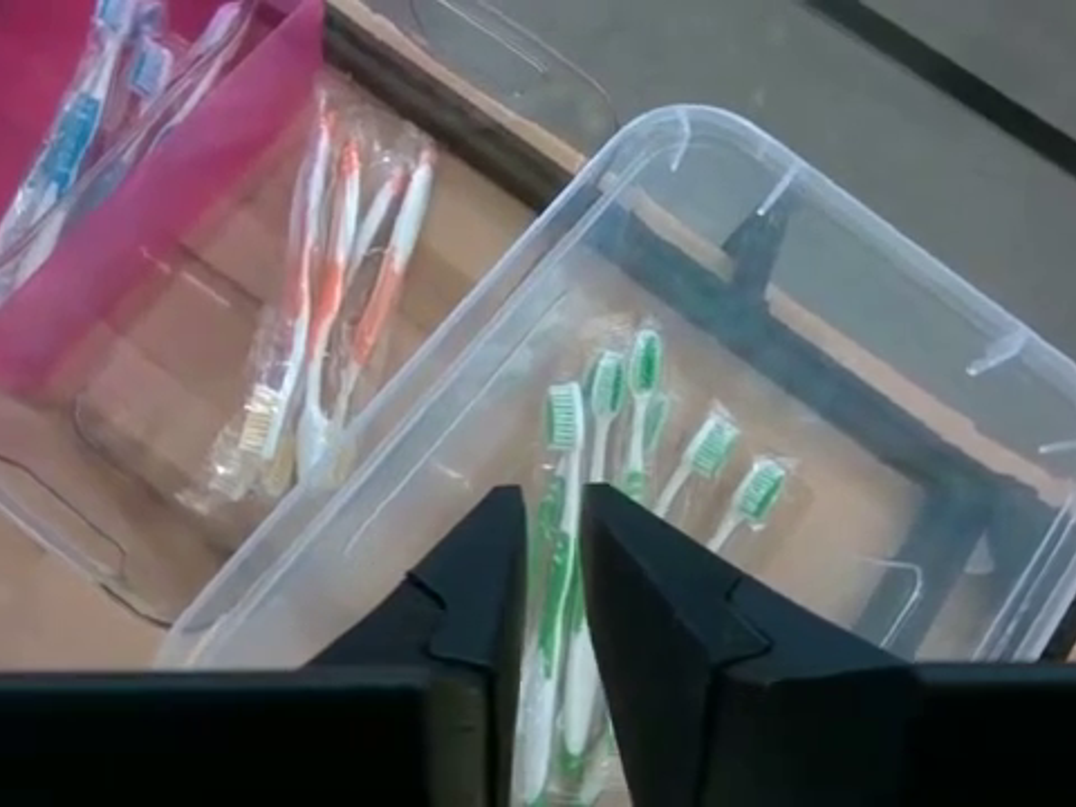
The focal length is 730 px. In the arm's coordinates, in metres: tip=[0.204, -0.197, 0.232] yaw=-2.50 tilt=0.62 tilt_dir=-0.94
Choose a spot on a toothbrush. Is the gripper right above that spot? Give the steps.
Toothbrush: at (563, 395)
Where the gripper would land: (516, 572)
Offset right in the picture ≈ 0.020 m
Offset up in the picture ≈ 0.077 m
Picture right, in the arm's axes = (cos(yaw), sin(yaw)) = (cos(-2.50), sin(-2.50)) = (-0.801, -0.598)
Picture up, in the arm's axes = (-sin(yaw), cos(yaw)) = (0.598, -0.801)
Move = offset right × picture right + offset up × picture up = 0.020 × (-0.801, -0.598) + 0.077 × (0.598, -0.801) = (0.030, -0.074) m
Target = tip + move = (0.204, -0.197) + (0.030, -0.074) = (0.234, -0.271) m
Distance to move = √(0.030² + (-0.074)²) = 0.080 m
Lined up (within 0.02 m)? 0.080 ≥ 0.02, so no
